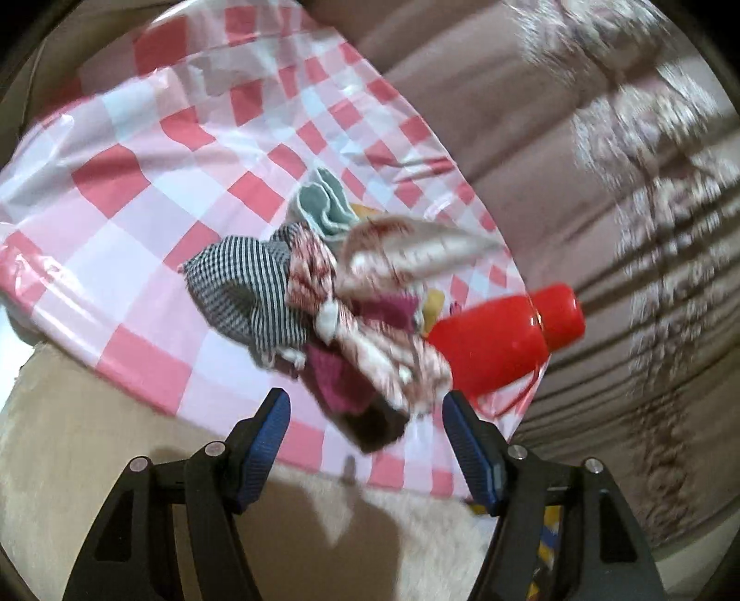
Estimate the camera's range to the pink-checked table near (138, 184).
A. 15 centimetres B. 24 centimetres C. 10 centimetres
A

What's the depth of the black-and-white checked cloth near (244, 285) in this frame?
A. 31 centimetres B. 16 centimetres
B

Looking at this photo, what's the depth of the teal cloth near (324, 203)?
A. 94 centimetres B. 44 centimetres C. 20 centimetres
C

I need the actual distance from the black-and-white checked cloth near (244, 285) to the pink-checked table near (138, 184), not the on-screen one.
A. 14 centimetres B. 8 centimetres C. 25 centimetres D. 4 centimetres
A

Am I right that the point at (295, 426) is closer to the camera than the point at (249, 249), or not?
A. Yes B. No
B

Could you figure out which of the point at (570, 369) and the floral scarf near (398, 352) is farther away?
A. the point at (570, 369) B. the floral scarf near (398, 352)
A

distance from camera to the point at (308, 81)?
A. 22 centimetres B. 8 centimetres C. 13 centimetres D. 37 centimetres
D

